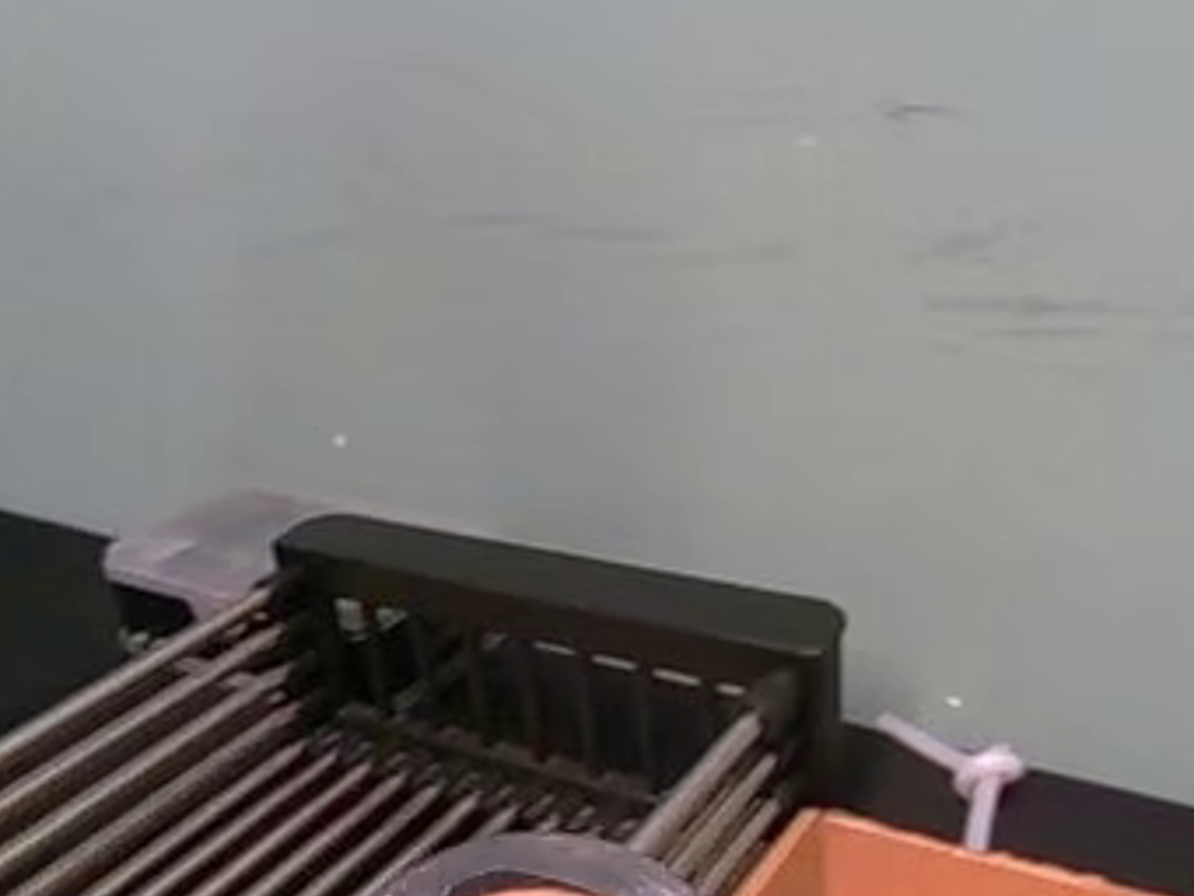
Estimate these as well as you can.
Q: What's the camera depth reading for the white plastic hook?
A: 44.1 centimeters
